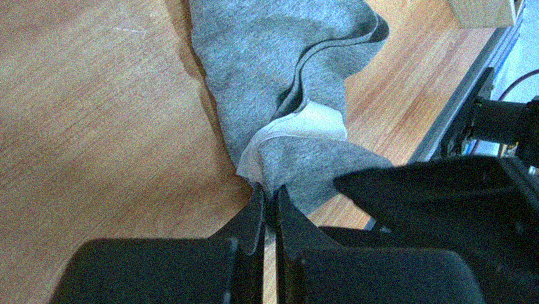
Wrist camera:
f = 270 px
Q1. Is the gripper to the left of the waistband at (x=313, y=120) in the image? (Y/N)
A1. Y.

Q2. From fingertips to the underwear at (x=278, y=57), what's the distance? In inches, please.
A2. 2.7 inches.

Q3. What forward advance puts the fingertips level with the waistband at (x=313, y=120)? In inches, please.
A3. 1.1 inches.

